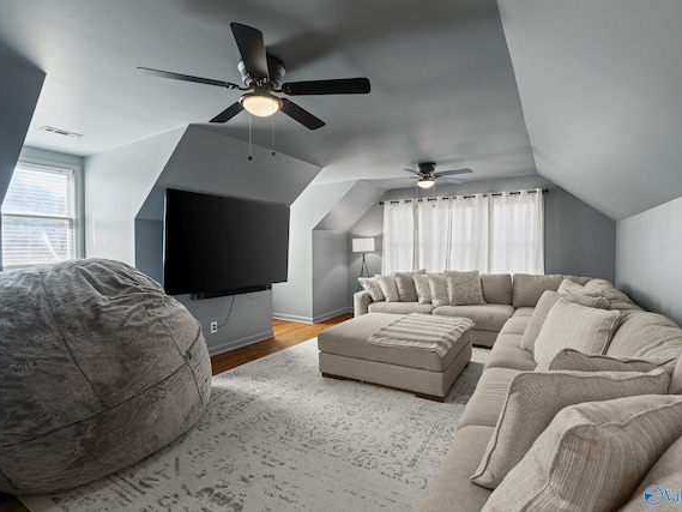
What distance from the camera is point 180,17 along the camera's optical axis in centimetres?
178

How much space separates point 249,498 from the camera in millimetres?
1827

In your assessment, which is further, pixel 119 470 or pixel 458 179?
pixel 458 179

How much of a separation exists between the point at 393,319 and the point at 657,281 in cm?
227

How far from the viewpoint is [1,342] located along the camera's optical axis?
1.85 meters

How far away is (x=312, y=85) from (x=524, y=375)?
181 cm

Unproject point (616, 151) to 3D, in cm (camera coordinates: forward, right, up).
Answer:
(246, 187, 71)

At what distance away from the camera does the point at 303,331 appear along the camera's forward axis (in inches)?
218

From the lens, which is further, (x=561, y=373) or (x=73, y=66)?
(x=73, y=66)

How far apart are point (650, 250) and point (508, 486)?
3.48m

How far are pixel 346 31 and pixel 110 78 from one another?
167 cm

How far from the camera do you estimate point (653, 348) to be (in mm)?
1621

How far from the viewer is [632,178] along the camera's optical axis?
281cm

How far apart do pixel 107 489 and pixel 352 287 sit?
562 cm

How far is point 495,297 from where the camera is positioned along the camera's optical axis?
5.20m

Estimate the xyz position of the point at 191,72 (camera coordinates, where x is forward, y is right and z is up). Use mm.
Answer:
(2351, -1003, 1225)

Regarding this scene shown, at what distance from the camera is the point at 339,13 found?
1.77 metres

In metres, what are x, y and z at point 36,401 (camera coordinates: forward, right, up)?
(1.79, -1.57, -0.75)

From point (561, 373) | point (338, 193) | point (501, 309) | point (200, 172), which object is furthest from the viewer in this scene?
point (338, 193)

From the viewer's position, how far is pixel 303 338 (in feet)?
16.6

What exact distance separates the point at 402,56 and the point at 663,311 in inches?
108

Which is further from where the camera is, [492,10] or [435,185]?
[435,185]

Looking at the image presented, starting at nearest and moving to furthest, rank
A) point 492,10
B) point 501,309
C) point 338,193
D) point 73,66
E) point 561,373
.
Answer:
point 561,373 → point 492,10 → point 73,66 → point 501,309 → point 338,193
